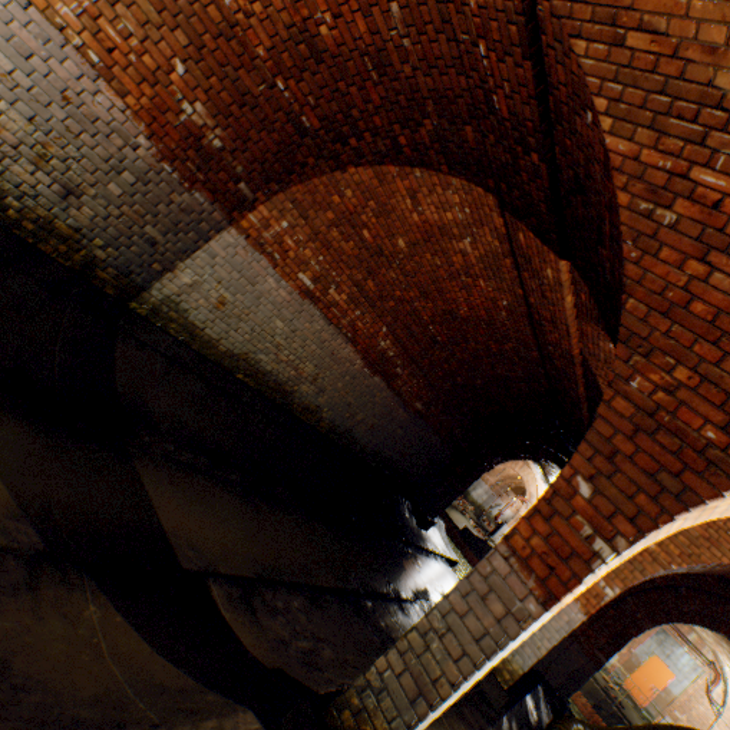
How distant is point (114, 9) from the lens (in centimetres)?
377

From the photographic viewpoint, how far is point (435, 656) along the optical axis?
3.02 meters

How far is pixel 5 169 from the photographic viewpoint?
13.6 ft

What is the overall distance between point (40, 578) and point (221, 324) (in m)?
4.00

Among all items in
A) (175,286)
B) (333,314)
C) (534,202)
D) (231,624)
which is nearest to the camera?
(231,624)

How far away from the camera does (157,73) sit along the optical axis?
13.8 ft

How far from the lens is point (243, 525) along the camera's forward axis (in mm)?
5661

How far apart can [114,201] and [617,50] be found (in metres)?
4.65

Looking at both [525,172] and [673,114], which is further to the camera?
[525,172]

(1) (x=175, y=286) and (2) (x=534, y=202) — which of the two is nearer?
(2) (x=534, y=202)

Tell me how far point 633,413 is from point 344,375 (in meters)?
6.03

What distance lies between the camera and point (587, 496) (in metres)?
2.96

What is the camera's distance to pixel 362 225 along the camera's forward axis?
20.7ft

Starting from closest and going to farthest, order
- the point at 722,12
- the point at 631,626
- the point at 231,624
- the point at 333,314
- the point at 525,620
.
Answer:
1. the point at 722,12
2. the point at 525,620
3. the point at 231,624
4. the point at 333,314
5. the point at 631,626

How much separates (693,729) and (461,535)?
14598 millimetres

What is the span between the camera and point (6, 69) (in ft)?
12.2

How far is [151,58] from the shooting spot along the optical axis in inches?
162

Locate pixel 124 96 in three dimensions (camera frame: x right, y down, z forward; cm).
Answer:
(-225, -253, 422)

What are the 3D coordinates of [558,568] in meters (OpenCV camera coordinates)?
(1.21, 1.25, 2.90)

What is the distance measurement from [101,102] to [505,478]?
110 ft

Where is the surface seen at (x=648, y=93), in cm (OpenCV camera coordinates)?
(163, -156, 250)

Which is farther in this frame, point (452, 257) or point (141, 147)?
point (452, 257)

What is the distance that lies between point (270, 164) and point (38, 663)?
4.79m
